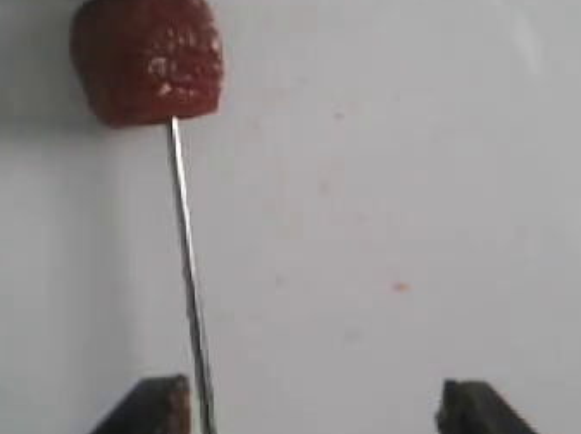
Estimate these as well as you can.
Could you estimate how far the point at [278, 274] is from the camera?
Approximately 6.8 inches.

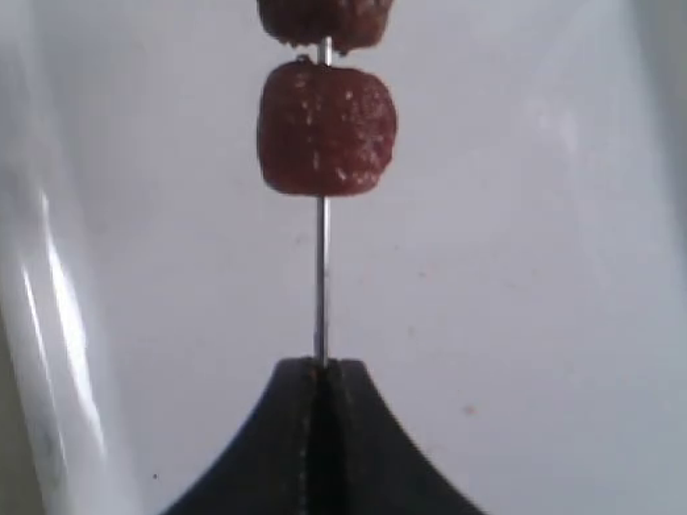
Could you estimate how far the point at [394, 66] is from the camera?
Approximately 6.7 inches.

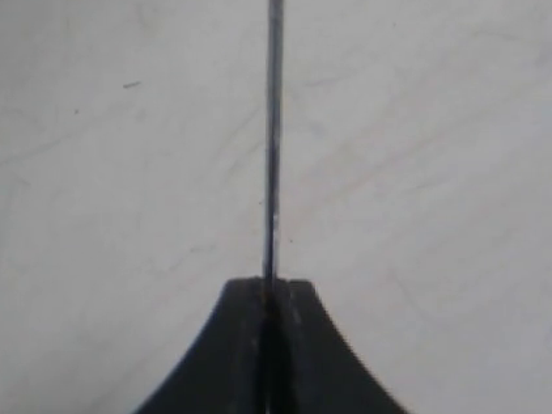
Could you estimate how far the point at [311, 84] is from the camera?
Approximately 6.0 inches.

